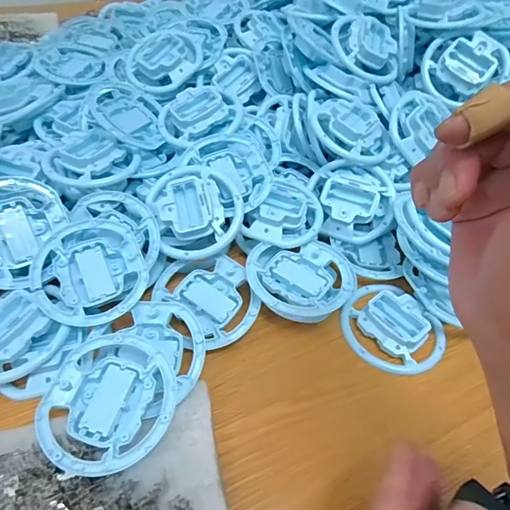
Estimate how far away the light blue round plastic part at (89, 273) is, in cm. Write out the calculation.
Opposite edges: (29, 275), (149, 275)
True span ≈ 11.5 cm
Apparent span = 149 - 29 = 120 px
Focal length ≈ 420 px
Depth = focal length · true span / apparent span = 420 · 11.5 / 120 = 40.2 cm
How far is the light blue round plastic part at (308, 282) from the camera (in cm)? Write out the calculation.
Opposite edges: (247, 281), (356, 281)
True span ≈ 11.1 cm
Apparent span = 356 - 247 = 109 px
Depth = focal length · true span / apparent span = 420 · 11.1 / 109 = 42.8 cm
